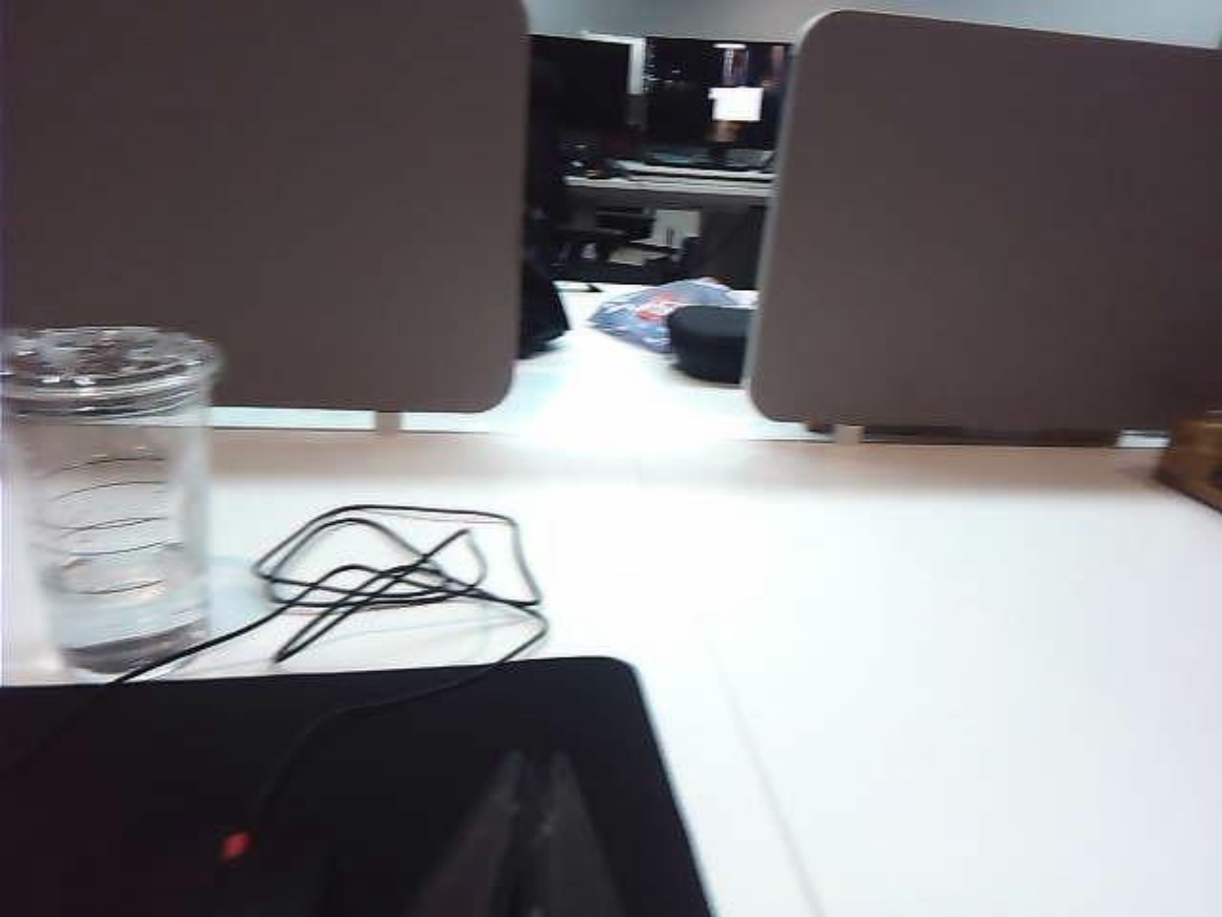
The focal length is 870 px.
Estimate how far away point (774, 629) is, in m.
0.487
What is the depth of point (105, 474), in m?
0.358
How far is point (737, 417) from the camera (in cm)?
84.2
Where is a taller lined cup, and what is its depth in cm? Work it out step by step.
Location: (105, 499)
Endpoints: (110, 327), (110, 673)
Size in the image = 673 − 327 = 346 px
Physical size ≈ 15.5 cm
Depth = focal length × physical size / size in the image = 870 × 15.5 / 346 = 39.0 cm
